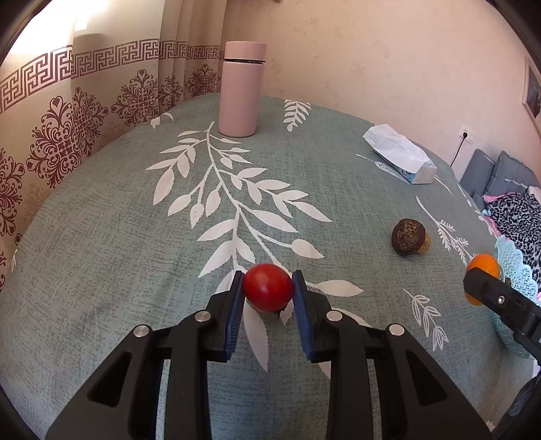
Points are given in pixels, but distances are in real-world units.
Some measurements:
The Euclidean distance from the spot at pixel (138, 182) to the spot at pixel (341, 154) measures 303 mm.
The depth of the spot at pixel (341, 154) exceeds that of the spot at pixel (138, 182) by 135 mm.
Of the spot at pixel (424, 258) and the spot at pixel (292, 353), nearest the camera position is the spot at pixel (292, 353).
Measured from the camera, the spot at pixel (281, 284) is 107 mm away.
Relative to the camera, the spot at pixel (312, 336) sits at a depth of 71 mm.
Looking through the camera, the spot at pixel (354, 91) is about 843 mm away.
